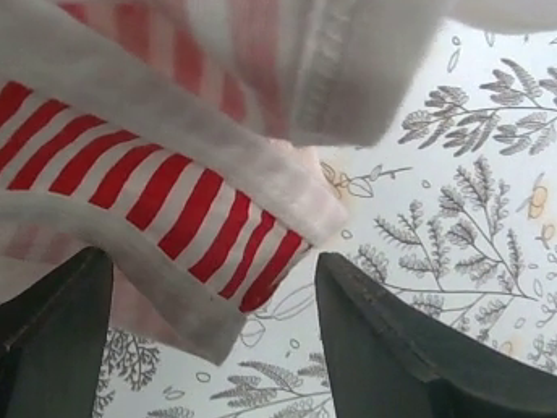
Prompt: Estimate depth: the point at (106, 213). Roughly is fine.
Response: Approx. 0.15 metres

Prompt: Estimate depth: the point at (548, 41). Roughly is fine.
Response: Approx. 0.25 metres

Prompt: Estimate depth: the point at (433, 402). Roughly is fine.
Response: Approx. 0.07 metres

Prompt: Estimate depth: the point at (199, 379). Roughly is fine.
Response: Approx. 0.20 metres

